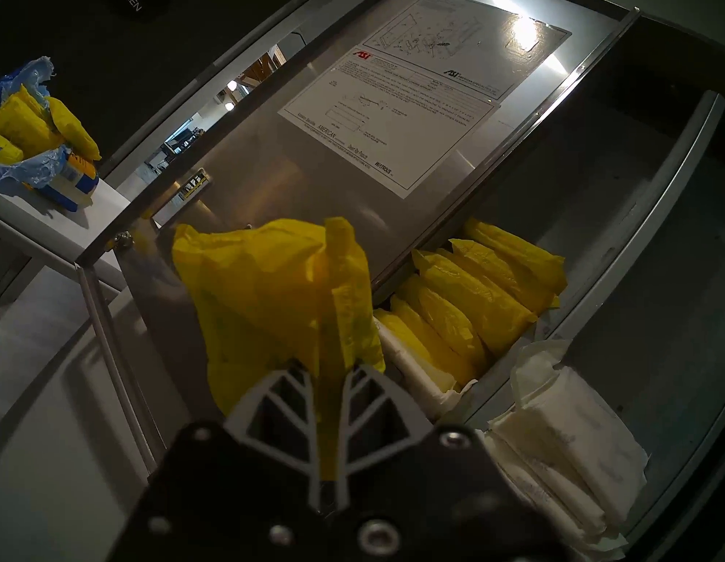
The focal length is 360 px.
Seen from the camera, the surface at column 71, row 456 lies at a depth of 356 mm.
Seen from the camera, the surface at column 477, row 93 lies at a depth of 335 mm.
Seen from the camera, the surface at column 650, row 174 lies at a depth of 339 mm.
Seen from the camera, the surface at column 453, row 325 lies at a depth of 241 mm.
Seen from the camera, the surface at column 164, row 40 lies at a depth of 1257 mm.
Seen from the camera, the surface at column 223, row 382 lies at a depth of 134 mm.
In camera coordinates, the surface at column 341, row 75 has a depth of 397 mm.
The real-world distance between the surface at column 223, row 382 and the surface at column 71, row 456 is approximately 411 mm.
